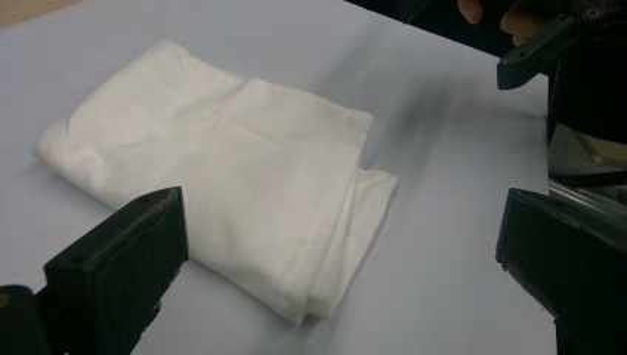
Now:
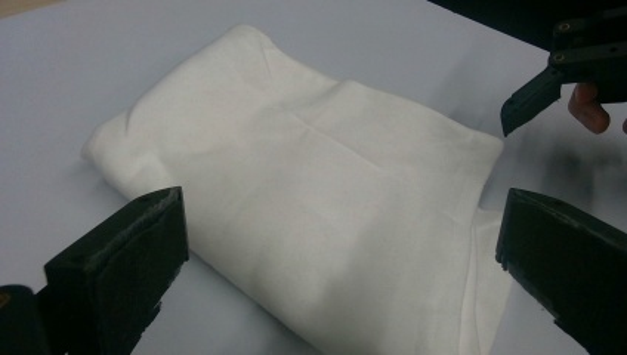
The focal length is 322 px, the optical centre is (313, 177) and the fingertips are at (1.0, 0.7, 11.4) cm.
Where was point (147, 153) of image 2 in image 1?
[86, 148]
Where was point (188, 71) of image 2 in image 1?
[117, 81]
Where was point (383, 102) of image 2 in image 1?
[279, 93]
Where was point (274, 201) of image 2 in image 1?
[188, 175]
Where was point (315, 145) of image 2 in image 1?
[224, 131]
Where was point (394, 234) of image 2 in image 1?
[283, 192]
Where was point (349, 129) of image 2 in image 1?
[252, 116]
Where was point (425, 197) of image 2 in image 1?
[311, 163]
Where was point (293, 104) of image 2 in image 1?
[207, 100]
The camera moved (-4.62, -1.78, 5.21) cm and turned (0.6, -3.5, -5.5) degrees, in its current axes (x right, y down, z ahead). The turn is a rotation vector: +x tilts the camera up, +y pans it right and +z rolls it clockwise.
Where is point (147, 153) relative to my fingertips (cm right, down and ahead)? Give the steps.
In image 1: (86, 148)
Lens distortion: small
With the camera's turn undone = (86, 148) rotated by (-0.6, 3.5, 5.5) degrees = (118, 133)
Parallax in x = 118 - 147 = -29 px
Pixels from centre = 118 - 313 = -195 px
Depth = (focal length · move right - pixels from centre · move ahead) / parallax = (322 · (-4.62) - (-195) · 5.21) / (-29) = (-1487.64 - (-1015.95)) / (-29) = -471.69 / (-29) = 16.3 cm
Right of the camera = (x - centre x) · depth / focal length = (147 - 313) · 16.3 / 322 = -8.4 cm
Down from the camera = (y - centre y) · depth / focal length = (153 - 177) · 16.3 / 322 = -1.2 cm
From the fingertips = (right, down, depth) - fingertips = (-8.4, -1.2, 16.3) - (1.0, 0.7, 11.4) = (-9.4, -1.9, 4.9) cm
Is that point where the fingertips would close? no
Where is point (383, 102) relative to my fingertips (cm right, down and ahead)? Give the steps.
In image 1: (279, 93)
Lens distortion: small
With the camera's turn undone = (279, 93) rotated by (-0.6, 3.5, 5.5) degrees = (307, 95)
Parallax in x = 307 - 383 = -76 px
Pixels from centre = 307 - 313 = -6 px
Depth = (focal length · move right - pixels from centre · move ahead) / parallax = (322 · (-4.62) - (-6) · 5.21) / (-76) = (-1487.64 - (-31.26)) / (-76) = -1456.38 / (-76) = 19.2 cm
Right of the camera = (x - centre x) · depth / focal length = (383 - 313) · 19.2 / 322 = 4.2 cm
Down from the camera = (y - centre y) · depth / focal length = (102 - 177) · 19.2 / 322 = -4.5 cm
From the fingertips = (right, down, depth) - fingertips = (4.2, -4.5, 19.2) - (1.0, 0.7, 11.4) = (3.2, -5.2, 7.8) cm
Is that point where the fingertips would close? no
